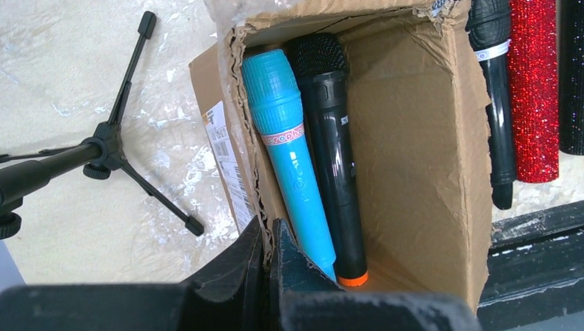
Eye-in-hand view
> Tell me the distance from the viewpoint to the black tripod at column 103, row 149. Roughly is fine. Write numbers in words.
Twenty-seven centimetres
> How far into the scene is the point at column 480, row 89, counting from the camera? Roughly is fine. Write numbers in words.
Twenty-three centimetres
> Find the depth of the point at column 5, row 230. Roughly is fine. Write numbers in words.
Seventeen centimetres
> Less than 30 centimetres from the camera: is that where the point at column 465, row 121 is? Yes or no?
Yes
